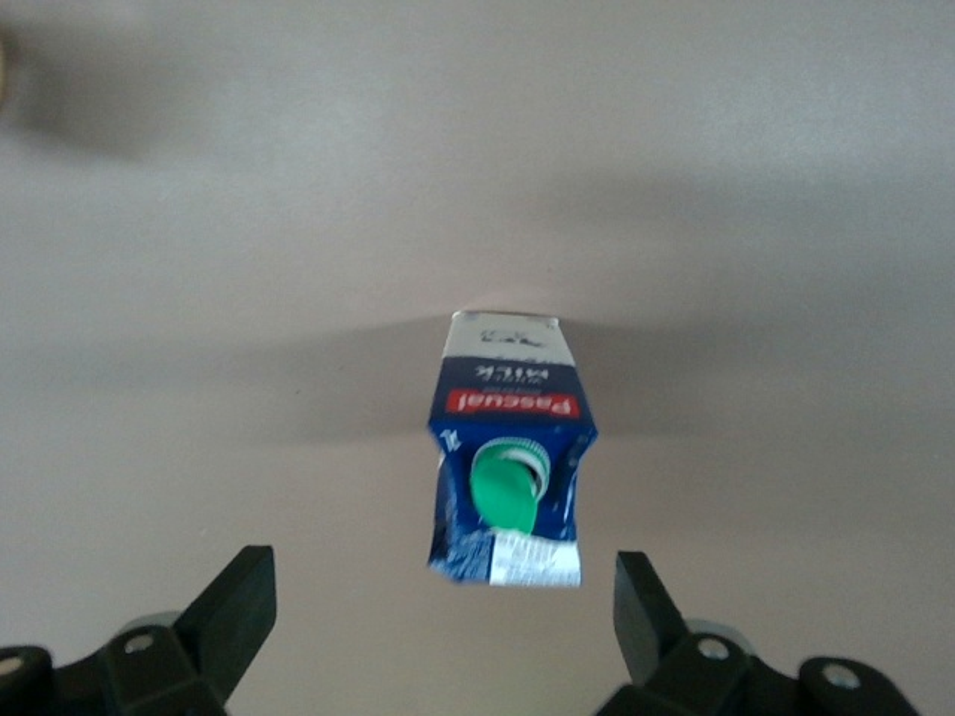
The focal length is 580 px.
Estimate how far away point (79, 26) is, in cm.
35.4
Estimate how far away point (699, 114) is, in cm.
37.2
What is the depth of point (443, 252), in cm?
40.0
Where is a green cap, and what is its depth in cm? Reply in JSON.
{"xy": [512, 466], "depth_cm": 22.6}
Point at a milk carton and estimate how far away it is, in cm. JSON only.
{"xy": [512, 425], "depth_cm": 23.5}
